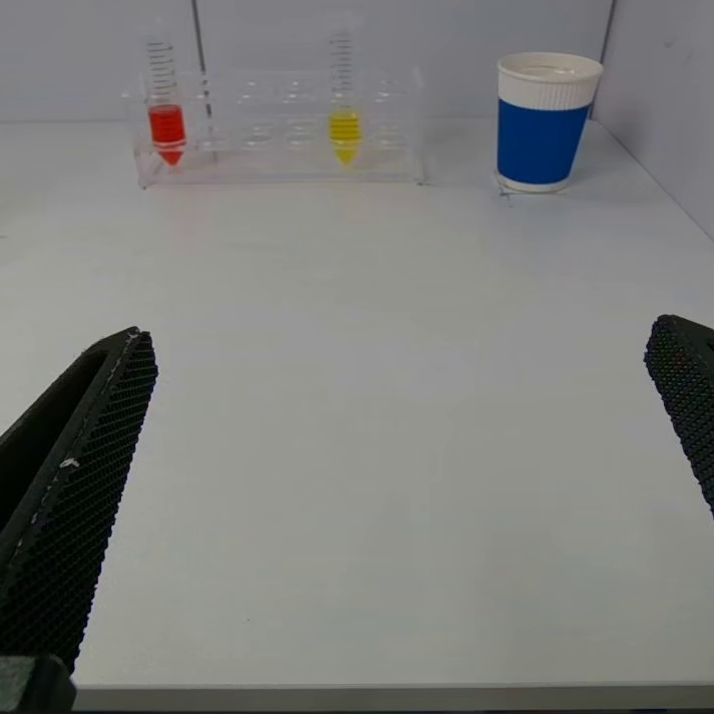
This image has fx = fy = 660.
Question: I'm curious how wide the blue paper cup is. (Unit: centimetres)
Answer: 6.2 centimetres.

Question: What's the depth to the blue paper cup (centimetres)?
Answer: 45.7 centimetres.

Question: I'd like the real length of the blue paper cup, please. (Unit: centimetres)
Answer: 11.0 centimetres.

